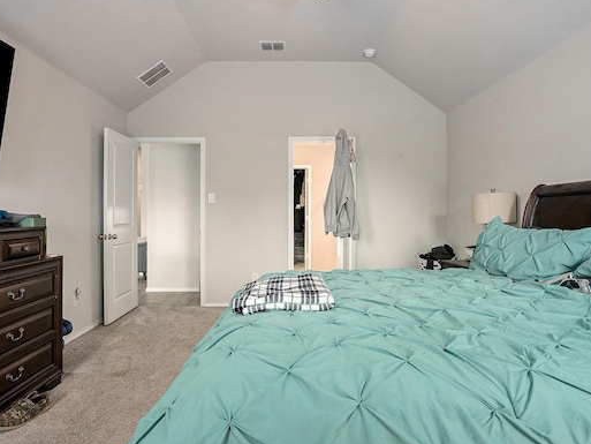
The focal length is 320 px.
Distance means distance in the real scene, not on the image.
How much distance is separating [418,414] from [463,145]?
382 centimetres

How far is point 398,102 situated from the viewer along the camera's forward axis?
13.7 feet

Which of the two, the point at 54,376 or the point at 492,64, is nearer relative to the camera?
the point at 54,376

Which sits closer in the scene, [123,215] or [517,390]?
[517,390]

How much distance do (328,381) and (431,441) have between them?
25cm

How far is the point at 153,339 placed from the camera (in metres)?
2.98

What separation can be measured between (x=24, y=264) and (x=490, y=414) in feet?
7.88

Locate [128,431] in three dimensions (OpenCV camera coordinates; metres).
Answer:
(-0.90, 1.13, 1.72)

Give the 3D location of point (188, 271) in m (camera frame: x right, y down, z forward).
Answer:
(-1.67, 0.77, 4.98)

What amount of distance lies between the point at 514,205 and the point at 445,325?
2321 mm

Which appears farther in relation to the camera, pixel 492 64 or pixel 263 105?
pixel 263 105

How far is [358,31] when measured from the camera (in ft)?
11.3

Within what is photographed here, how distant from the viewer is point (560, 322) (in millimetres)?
1227

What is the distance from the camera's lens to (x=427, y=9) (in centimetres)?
282

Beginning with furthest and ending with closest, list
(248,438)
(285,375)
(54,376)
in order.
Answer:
1. (54,376)
2. (285,375)
3. (248,438)

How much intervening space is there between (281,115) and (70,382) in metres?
3.43

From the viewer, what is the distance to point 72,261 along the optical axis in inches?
120

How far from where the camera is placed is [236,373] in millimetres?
848

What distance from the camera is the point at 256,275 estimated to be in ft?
13.5

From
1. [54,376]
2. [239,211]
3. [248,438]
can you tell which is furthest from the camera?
[239,211]

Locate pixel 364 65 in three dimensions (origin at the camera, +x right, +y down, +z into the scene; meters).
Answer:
(0.90, -2.03, 4.14)

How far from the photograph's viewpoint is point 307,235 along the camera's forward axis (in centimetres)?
631

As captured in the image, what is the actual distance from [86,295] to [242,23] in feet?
10.6
